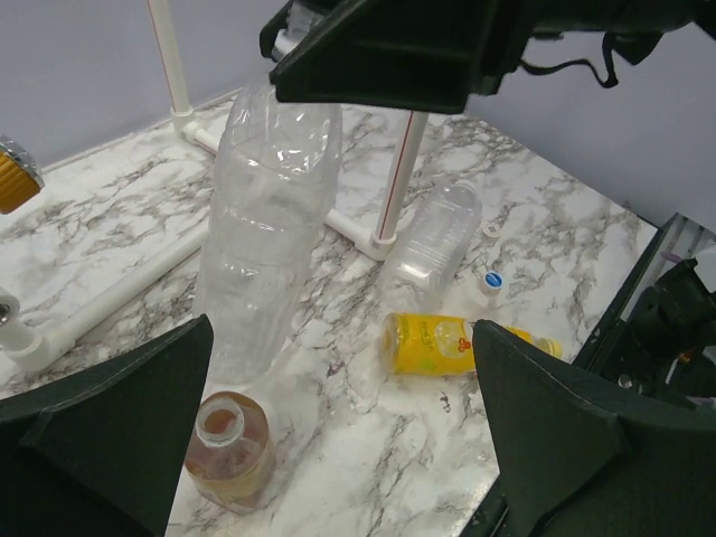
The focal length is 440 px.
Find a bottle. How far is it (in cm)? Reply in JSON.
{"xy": [276, 167], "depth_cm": 18.5}
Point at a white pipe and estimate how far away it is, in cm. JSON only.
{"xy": [416, 120], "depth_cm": 42.7}
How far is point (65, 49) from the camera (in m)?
0.561
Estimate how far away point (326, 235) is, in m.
0.628
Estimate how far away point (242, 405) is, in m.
0.317
